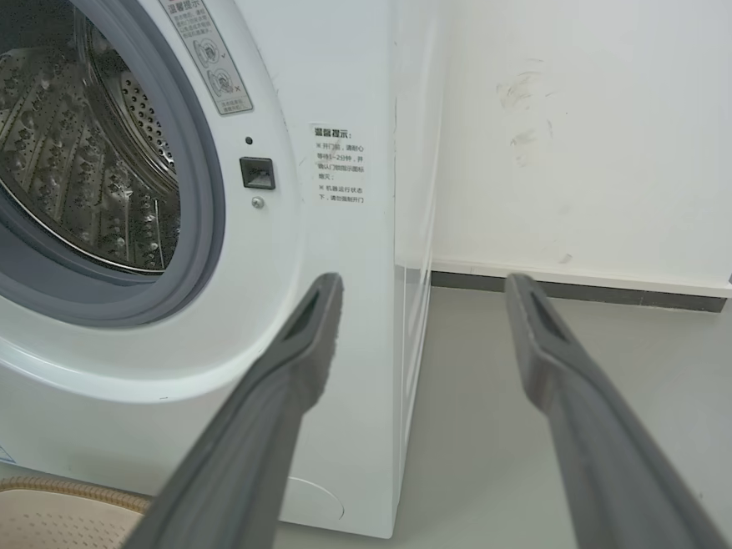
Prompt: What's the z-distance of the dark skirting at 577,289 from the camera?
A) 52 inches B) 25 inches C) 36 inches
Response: C

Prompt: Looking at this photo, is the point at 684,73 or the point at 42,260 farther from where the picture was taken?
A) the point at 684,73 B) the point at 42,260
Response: A

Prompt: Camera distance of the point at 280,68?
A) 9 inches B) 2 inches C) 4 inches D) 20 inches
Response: A

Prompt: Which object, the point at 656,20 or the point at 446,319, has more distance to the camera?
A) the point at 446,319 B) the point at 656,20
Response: A

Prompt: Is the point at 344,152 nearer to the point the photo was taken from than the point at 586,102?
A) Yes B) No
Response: A

